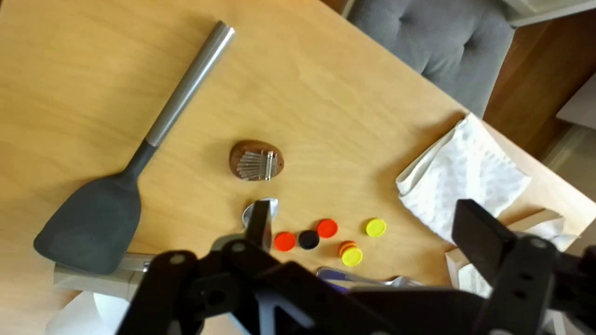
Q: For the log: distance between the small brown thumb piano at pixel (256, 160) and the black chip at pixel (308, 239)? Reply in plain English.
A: They're about 6.1 inches apart.
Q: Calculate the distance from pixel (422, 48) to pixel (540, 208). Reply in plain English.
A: Just about 14.1 inches.
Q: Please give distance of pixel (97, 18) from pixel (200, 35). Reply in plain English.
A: About 4.1 inches, straight-line.
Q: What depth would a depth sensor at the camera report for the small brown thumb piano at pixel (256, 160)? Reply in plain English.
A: Roughly 16.9 inches from the viewpoint.
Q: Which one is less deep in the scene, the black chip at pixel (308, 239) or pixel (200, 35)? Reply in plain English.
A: Pixel (200, 35), it seems.
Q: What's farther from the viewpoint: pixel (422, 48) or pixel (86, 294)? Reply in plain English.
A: Pixel (422, 48) is further away.
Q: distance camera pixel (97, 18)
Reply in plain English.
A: It's roughly 14.0 inches from the lens.
